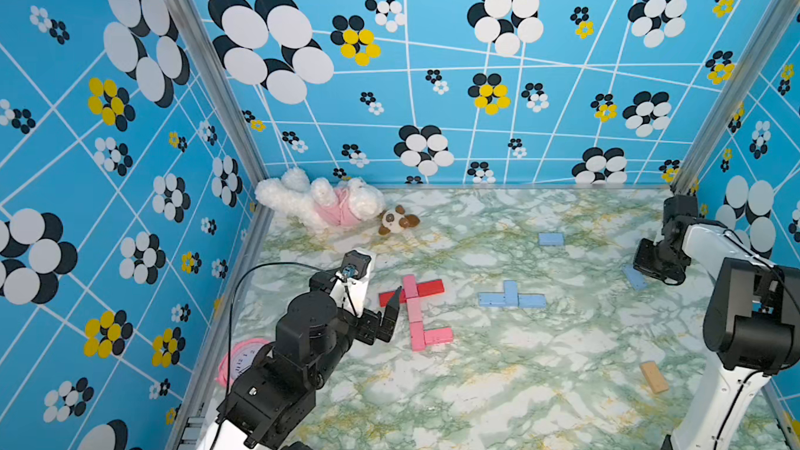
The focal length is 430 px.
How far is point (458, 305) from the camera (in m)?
0.994
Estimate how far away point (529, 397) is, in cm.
86.4
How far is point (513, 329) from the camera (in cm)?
95.4
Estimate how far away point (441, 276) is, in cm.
104.1
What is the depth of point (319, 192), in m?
0.998
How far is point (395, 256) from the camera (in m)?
1.077
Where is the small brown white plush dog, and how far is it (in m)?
(398, 219), 1.111 m
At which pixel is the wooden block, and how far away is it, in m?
(653, 374), 0.883 m
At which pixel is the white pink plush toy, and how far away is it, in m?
(298, 201), 1.065 m
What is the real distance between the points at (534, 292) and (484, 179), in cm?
38.7
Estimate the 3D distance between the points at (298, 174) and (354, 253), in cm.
66.4
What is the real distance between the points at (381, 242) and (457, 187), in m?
0.280
